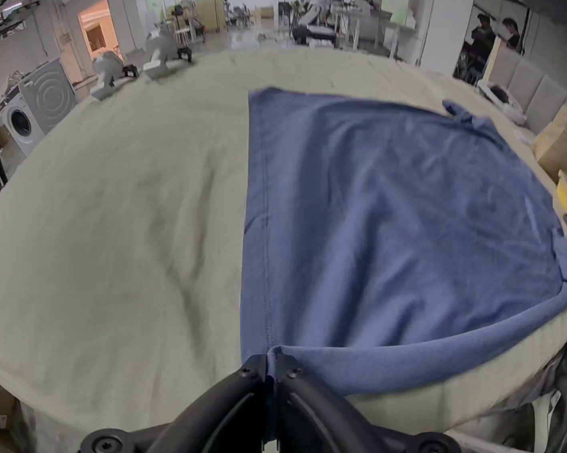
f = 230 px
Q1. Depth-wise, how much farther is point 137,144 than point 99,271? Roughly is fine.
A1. Point 137,144 is 13 cm farther back.

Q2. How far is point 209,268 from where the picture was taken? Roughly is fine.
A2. It's roughly 18 cm from the lens.

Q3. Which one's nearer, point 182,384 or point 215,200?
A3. Going with point 182,384.

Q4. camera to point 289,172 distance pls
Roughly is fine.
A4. About 25 cm.

